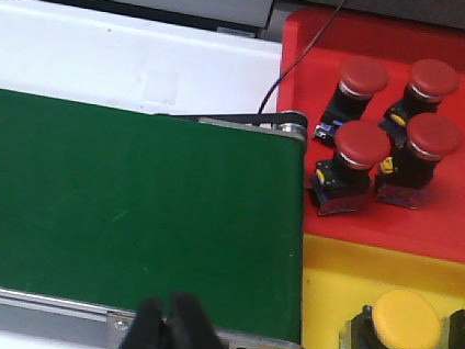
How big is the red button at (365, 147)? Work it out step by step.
Real size ~ 3.6 cm
Endpoints: (344, 124), (379, 162)
Apparent size = sqrt((379 - 344)**2 + (162 - 124)**2) = 52 px
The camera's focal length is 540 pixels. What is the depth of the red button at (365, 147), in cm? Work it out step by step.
Depth = focal length * real size / apparent size = 540 * 3.6 / 52 = 37.4 cm
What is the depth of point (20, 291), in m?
0.30
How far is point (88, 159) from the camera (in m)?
0.36
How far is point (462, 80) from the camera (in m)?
0.53
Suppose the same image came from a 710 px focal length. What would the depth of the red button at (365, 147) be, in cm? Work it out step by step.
Depth = focal length * real size / apparent size = 710 * 3.6 / 52 = 49.2 cm
